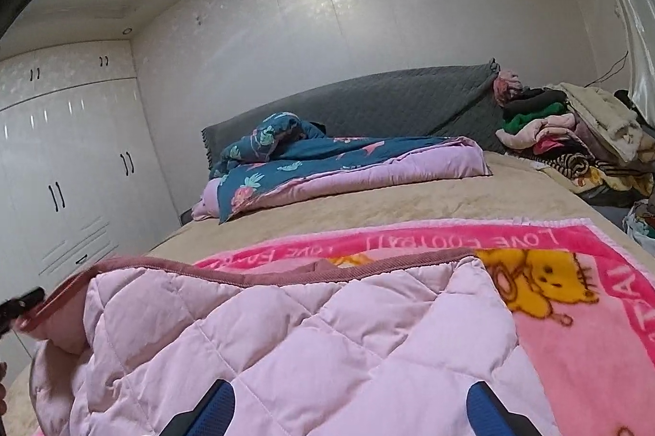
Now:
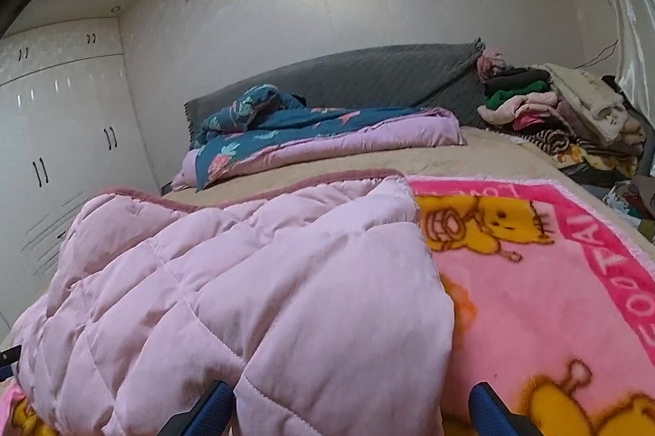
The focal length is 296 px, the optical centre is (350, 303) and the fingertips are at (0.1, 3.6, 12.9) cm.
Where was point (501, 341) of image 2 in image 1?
[563, 418]
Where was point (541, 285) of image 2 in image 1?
[591, 352]
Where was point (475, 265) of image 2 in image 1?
[532, 332]
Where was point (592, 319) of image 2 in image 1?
[636, 383]
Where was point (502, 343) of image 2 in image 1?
[564, 420]
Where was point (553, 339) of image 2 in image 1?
[606, 411]
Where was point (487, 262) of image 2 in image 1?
[543, 329]
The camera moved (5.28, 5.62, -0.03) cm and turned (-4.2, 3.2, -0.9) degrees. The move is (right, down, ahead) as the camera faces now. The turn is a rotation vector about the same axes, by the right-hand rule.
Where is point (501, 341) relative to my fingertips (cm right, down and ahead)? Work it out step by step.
Match in image 1: (563, 418)
Lens distortion: too large to triangulate
Depth ≈ 20.7 cm
Right of the camera ≈ 11.7 cm
Down from the camera ≈ 3.0 cm
From the fingertips = (right, down, depth) - fingertips = (11.7, 3.0, 20.7) - (0.1, 3.6, 12.9) = (11.6, -0.6, 7.8) cm
Would the fingertips close on that exact spot? no
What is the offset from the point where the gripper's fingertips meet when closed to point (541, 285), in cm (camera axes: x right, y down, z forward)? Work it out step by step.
Match in image 1: (591, 352)
Lens distortion: too large to triangulate
Depth ≈ 25.0 cm
Right of the camera ≈ 19.0 cm
Down from the camera ≈ -1.7 cm
From the fingertips = (right, down, depth) - fingertips = (19.0, -1.7, 25.0) - (0.1, 3.6, 12.9) = (18.9, -5.3, 12.1) cm
Would the fingertips close on that exact spot? no
